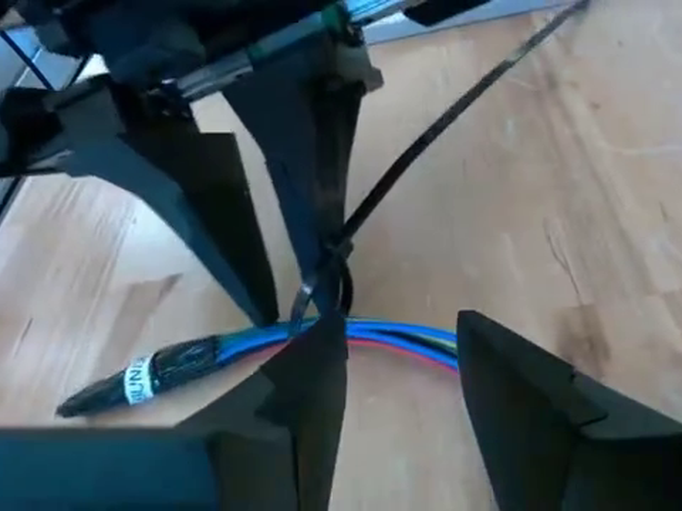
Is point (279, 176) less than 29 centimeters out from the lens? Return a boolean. true
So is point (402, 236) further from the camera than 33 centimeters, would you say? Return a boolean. false
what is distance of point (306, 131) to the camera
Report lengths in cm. around 11.8 centimeters
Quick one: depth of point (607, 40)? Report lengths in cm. around 19.7 centimeters
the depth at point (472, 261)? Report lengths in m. around 0.158 meters
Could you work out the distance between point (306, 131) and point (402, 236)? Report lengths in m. around 0.069 meters
